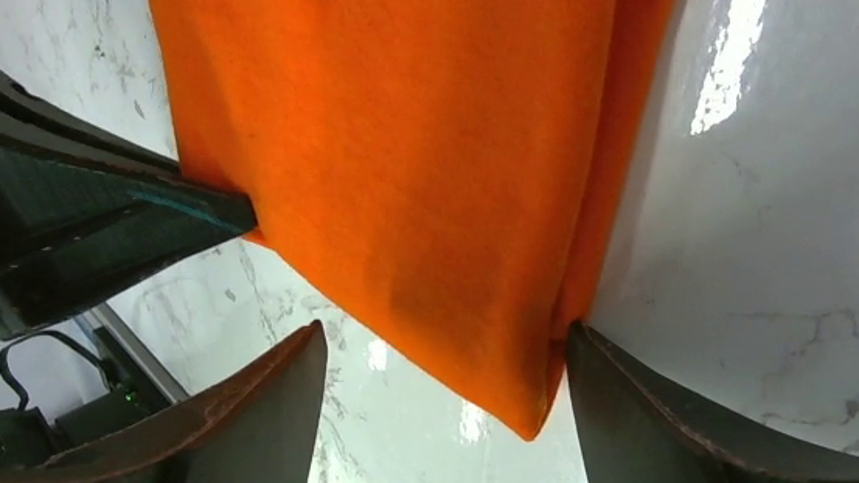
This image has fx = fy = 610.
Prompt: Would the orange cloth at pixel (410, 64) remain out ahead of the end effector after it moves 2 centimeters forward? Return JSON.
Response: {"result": true}

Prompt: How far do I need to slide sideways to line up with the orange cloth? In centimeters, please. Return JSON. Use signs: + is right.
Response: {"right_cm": -0.8}

